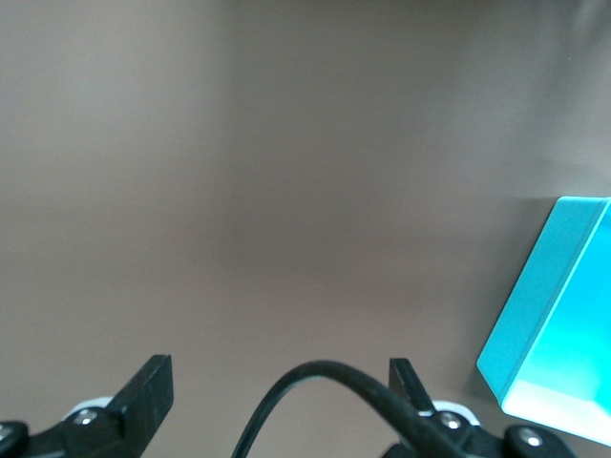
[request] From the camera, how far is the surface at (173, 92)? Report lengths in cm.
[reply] 49.0 cm.
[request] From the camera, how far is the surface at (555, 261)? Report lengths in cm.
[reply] 47.9 cm.
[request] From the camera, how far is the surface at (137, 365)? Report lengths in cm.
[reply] 58.1 cm.
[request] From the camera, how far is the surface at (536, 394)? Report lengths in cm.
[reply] 57.6 cm.
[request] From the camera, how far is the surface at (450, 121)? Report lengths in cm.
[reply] 50.1 cm.
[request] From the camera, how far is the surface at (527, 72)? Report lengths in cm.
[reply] 48.8 cm.
